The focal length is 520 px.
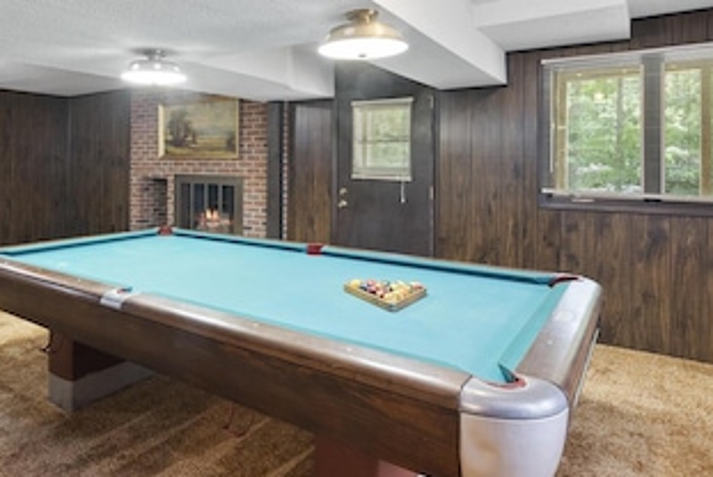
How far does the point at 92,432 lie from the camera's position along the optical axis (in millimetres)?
2363

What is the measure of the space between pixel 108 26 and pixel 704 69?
3.68 meters

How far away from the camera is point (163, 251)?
10.1ft

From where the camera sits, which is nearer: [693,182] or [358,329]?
[358,329]

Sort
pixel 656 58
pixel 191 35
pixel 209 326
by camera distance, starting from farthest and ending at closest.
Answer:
pixel 656 58 > pixel 191 35 > pixel 209 326

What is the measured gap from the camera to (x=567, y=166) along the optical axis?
13.6 feet

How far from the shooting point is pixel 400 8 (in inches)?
87.3

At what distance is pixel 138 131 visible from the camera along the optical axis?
6.07 metres

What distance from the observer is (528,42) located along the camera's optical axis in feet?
12.4

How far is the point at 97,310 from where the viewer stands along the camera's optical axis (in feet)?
6.23

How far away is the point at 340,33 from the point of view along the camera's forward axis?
2112 mm

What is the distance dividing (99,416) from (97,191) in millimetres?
4847

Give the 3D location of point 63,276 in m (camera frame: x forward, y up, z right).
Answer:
(2.09, -0.16, -1.28)

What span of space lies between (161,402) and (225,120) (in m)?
3.51

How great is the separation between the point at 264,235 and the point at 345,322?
3.61 m

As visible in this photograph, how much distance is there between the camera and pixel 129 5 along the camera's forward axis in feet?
6.37

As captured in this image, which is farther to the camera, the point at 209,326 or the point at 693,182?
the point at 693,182

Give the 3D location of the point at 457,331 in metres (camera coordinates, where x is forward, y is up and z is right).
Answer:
(1.90, -0.28, 0.29)

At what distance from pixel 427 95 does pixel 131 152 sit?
386cm

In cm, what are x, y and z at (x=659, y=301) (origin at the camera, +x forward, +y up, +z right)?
(409, -35, 188)

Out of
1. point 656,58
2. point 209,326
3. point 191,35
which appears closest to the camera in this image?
point 209,326

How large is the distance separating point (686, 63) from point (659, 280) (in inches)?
56.3
